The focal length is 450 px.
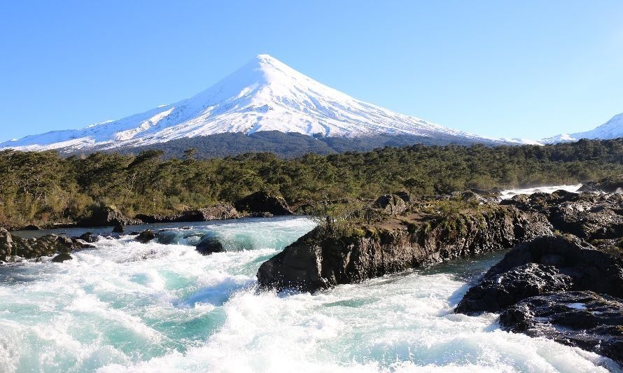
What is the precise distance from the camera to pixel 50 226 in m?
28.2

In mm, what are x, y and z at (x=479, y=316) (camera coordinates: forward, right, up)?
(8055, 2994, -2315)

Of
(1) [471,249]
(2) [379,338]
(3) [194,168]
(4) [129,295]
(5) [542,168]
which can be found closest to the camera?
(2) [379,338]

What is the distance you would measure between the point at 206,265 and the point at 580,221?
13.5 metres

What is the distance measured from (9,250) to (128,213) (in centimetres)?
1452

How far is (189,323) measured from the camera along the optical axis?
8688 mm

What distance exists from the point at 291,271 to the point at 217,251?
7247mm

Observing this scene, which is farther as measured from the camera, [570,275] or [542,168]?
[542,168]

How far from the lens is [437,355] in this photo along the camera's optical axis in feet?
21.8

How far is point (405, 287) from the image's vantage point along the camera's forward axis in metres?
10.8

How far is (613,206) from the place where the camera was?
20938 millimetres

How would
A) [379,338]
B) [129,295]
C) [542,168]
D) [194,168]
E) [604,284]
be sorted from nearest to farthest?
[379,338], [604,284], [129,295], [194,168], [542,168]

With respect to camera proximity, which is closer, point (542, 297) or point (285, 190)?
point (542, 297)

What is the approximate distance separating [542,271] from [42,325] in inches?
370

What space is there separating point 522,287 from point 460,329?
1874 mm

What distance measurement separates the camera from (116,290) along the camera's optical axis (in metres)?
11.3

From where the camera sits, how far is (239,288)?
1109cm

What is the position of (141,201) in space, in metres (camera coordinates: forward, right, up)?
(33.84, -12.74, -1.15)

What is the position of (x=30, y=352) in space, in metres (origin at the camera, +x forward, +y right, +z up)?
(6.92, -4.29, -2.53)

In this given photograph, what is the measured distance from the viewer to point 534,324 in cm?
709

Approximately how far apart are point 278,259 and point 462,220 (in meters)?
7.03

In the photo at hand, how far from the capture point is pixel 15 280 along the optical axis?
12.6 metres

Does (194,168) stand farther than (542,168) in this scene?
No
